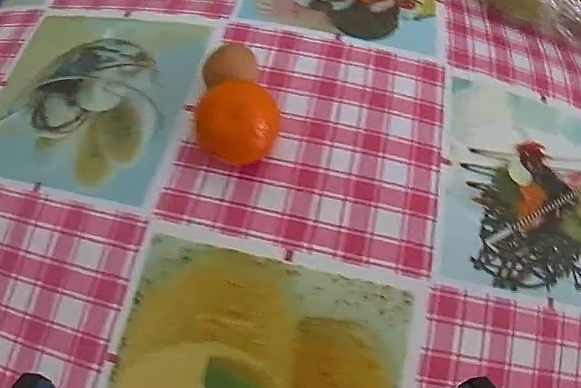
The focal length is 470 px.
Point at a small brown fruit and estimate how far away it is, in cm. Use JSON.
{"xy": [229, 63], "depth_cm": 20.7}
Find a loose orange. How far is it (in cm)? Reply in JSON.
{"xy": [237, 121], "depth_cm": 18.8}
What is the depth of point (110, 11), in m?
0.255
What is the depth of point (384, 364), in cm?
17.7
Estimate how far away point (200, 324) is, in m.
0.185
